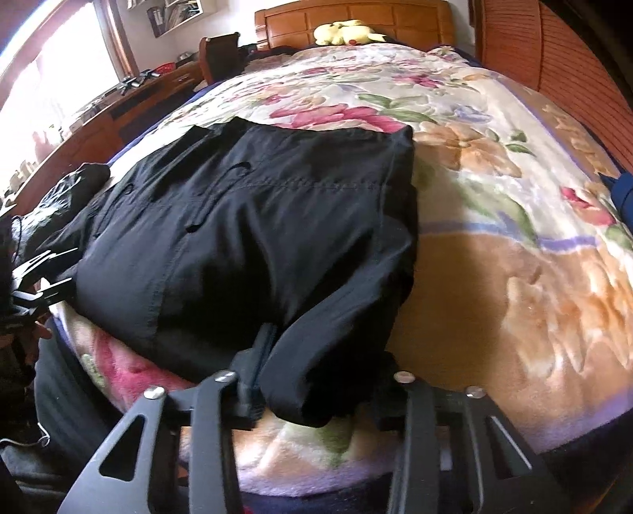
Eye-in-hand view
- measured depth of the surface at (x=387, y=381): 2.8 in
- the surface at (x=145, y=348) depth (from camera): 4.0 in
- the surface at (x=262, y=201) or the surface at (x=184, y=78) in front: The surface at (x=262, y=201)
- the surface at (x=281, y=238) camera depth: 4.3 in
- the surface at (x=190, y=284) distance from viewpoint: 4.1 in
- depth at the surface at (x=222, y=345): 4.1 in
